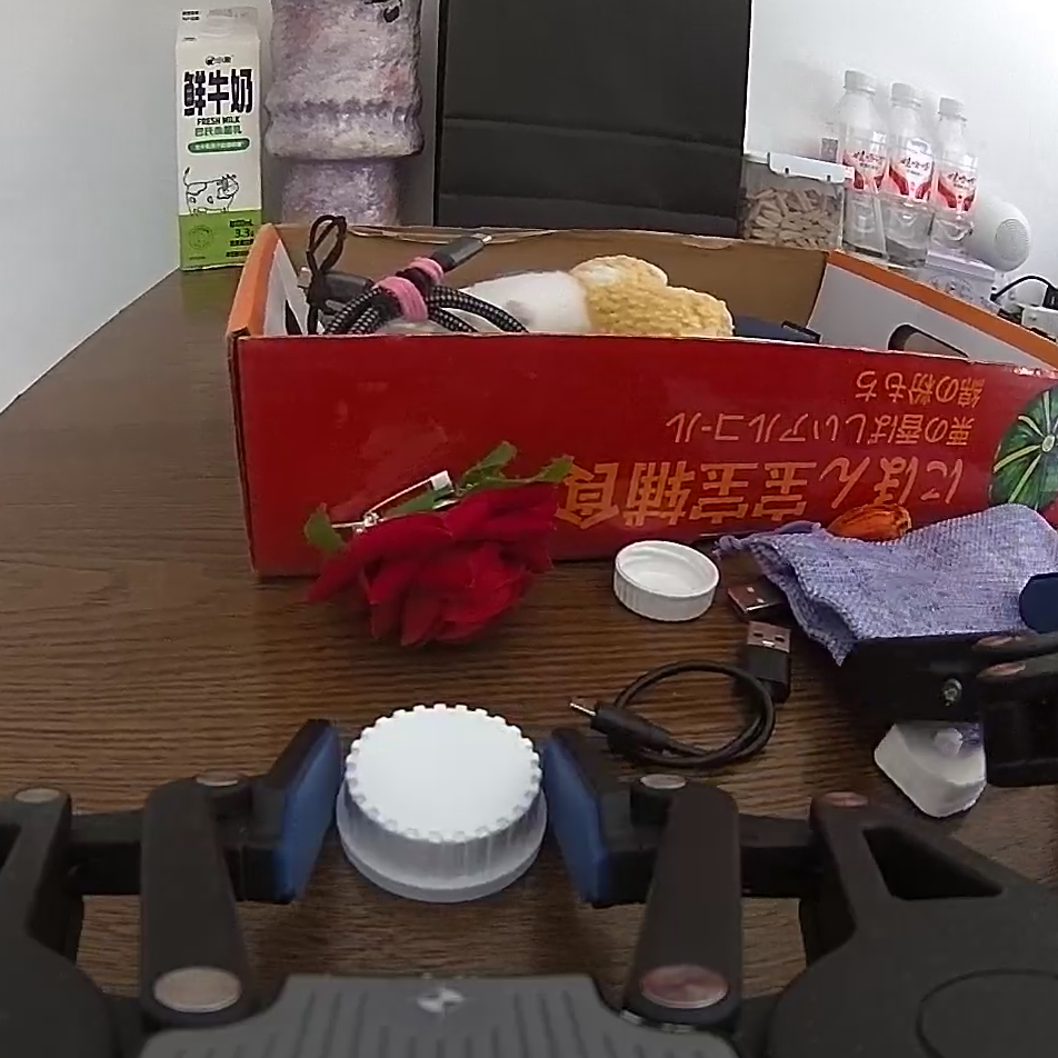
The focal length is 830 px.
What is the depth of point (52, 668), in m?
0.20
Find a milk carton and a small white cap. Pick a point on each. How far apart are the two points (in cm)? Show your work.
Milk carton: pixel (218, 41), depth ≈ 57.9 cm
Small white cap: pixel (657, 578), depth ≈ 22.6 cm
Offset across the image ≈ 49.0 cm
Depth offset = 57.9 - 22.6 = 35.3 cm
Straight-line distance = √(offset across the image² + depth offset²) = √(49.0² + 35.3²) = 60.4 cm
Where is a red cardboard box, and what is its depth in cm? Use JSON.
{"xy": [935, 408], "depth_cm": 23.8}
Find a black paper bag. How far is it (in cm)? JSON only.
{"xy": [589, 37], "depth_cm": 57.8}
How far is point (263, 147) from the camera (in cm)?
63.4
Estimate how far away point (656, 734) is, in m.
0.17
